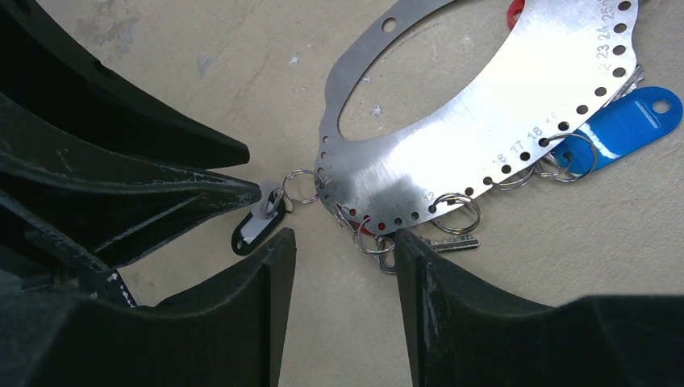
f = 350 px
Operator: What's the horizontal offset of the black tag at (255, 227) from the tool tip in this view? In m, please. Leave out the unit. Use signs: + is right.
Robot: -0.058
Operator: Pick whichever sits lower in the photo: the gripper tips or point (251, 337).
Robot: Point (251, 337).
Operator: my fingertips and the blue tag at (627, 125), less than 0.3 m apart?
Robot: Yes.
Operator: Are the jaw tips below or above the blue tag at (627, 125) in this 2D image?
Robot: Below.
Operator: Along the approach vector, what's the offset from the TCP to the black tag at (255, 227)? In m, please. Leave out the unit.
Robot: 0.045
